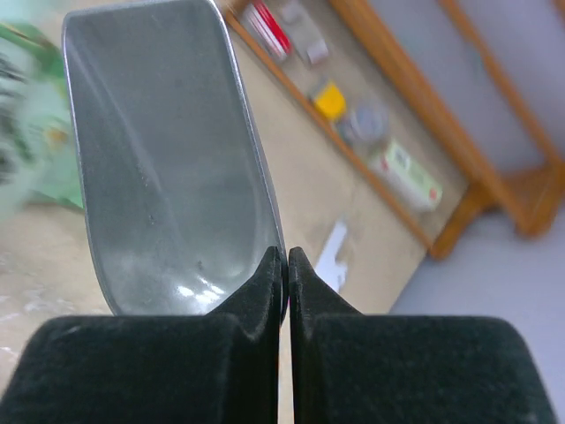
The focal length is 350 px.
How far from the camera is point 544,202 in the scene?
478 mm

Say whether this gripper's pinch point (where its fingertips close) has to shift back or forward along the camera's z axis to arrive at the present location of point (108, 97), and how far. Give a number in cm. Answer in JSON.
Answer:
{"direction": "back", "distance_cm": 2.5}

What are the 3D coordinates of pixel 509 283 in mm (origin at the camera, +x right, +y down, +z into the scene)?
(290, 88, 449)

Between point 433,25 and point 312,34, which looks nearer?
point 433,25

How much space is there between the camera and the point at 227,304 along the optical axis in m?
0.086

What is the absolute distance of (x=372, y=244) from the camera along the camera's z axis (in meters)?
0.534

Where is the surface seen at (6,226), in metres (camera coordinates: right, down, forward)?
(-0.294, 0.010, 0.357)

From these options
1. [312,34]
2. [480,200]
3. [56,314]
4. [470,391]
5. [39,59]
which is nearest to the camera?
[470,391]

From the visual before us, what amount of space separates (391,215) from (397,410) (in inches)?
21.52

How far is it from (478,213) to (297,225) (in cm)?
31.9

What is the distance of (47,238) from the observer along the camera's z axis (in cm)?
37.0

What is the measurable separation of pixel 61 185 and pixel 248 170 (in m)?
0.332

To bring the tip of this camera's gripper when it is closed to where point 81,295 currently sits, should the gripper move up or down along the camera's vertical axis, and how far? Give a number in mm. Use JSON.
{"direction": "down", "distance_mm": 71}

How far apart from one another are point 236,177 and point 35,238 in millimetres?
334

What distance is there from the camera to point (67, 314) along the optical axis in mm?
370

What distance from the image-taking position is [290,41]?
496 mm

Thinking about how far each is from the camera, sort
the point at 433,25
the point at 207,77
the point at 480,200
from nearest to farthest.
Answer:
the point at 207,77
the point at 433,25
the point at 480,200

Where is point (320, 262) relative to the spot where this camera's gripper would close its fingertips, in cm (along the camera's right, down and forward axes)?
(4.7, 4.9, 33.9)

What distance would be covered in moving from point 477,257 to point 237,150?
0.504 metres

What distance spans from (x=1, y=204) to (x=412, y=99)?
1.923 feet

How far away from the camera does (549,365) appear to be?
1.132 feet

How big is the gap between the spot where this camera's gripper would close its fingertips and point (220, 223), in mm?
33

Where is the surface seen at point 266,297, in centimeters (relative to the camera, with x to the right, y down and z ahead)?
(-0.6, 2.1, 9.1)

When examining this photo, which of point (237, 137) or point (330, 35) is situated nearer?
point (237, 137)

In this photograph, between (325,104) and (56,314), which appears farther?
(325,104)

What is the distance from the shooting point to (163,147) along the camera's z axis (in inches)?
5.47

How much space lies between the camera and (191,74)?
0.119m
